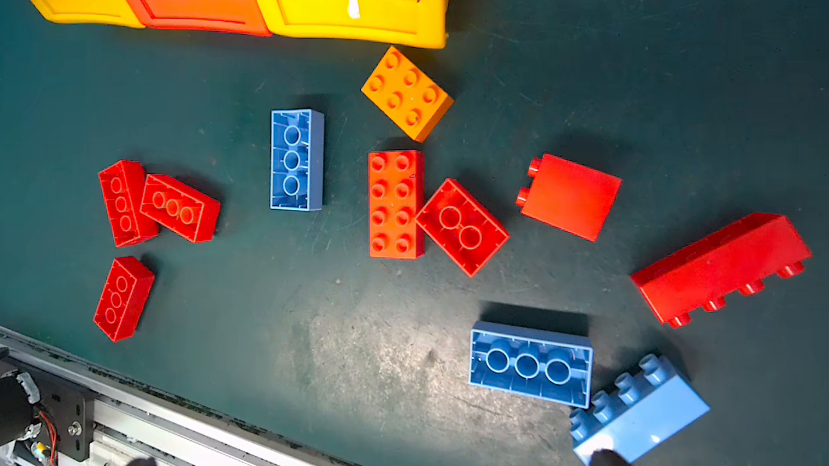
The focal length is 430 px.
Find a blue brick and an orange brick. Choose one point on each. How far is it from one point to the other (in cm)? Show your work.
Blue brick: at (652, 405), depth: about 21.1 cm
Orange brick: at (403, 91), depth: about 26.7 cm
Difference across the image: about 19.7 cm
Depth difference = 26.7 - 21.1 = 5.6 cm
Straight-line distance = sqrt(difference across the image^2 + depth difference^2) = sqrt(19.7^2 + 5.6^2) = 20.5 cm
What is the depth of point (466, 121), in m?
0.270
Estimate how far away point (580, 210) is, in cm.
21.9
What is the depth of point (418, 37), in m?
0.249
